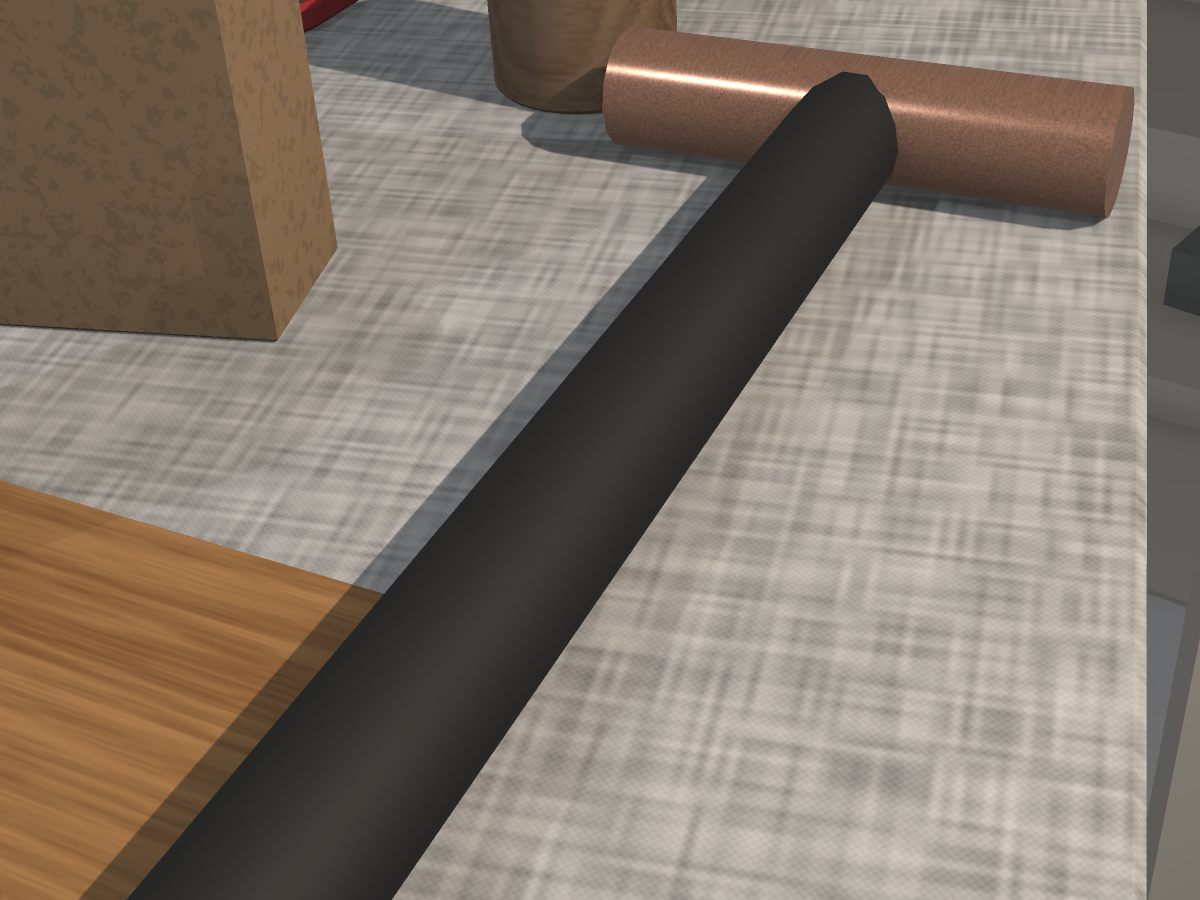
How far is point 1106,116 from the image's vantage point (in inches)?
13.38

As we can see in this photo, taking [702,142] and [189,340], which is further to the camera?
[702,142]

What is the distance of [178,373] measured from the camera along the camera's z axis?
0.325 meters

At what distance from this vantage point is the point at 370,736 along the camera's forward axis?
0.208 m

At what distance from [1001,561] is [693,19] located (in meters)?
0.235

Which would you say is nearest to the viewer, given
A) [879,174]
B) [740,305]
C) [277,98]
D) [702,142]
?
[740,305]

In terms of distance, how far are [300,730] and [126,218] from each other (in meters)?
0.147

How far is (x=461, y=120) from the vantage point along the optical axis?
0.412m

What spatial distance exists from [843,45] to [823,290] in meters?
0.124

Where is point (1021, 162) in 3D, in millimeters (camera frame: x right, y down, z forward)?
(85, -58, 347)

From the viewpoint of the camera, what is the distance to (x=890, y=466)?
0.289 meters

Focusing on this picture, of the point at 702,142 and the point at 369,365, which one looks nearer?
the point at 369,365

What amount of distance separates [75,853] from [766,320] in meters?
0.143

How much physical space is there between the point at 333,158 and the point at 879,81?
0.127 m

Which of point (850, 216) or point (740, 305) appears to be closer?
point (740, 305)

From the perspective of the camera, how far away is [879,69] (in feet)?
1.178

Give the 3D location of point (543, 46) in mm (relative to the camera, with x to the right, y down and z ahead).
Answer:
(-13, -94, 402)

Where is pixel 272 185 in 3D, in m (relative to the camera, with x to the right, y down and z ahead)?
(-0.062, -0.050, 0.323)

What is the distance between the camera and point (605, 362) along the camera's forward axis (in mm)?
272

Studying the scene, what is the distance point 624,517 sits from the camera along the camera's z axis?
0.254m

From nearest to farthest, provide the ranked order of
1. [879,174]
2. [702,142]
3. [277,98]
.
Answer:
1. [277,98]
2. [879,174]
3. [702,142]

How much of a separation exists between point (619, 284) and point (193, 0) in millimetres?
99

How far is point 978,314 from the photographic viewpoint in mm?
327
